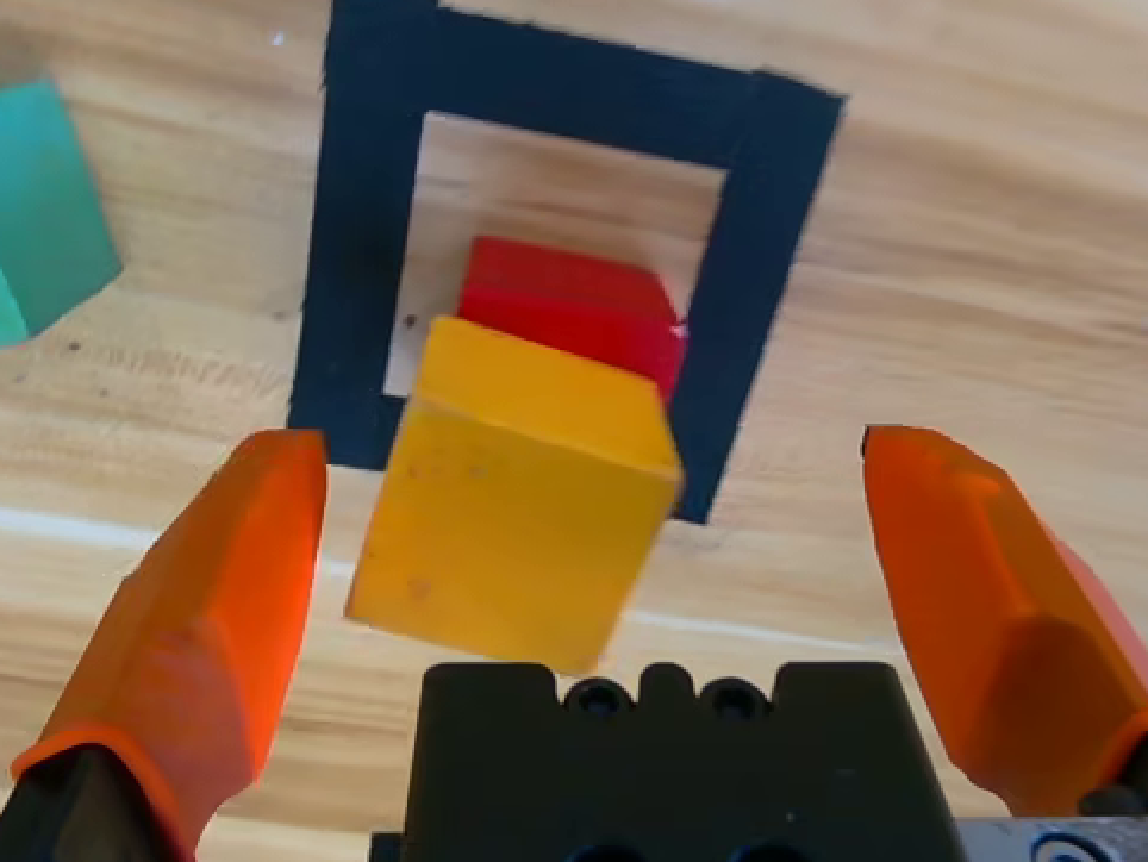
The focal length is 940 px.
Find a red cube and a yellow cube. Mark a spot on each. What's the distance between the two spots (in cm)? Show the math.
Red cube: at (572, 303), depth ≈ 16.5 cm
Yellow cube: at (529, 489), depth ≈ 13.1 cm
Gap across the image ≈ 3.0 cm
Depth gap = 16.5 − 13.1 = 3.4 cm
Distance = √(gap across the image² + depth gap²) = √(3.0² + 3.4²) = 4.5 cm
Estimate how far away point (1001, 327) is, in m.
0.21
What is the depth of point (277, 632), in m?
0.12
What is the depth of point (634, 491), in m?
0.13
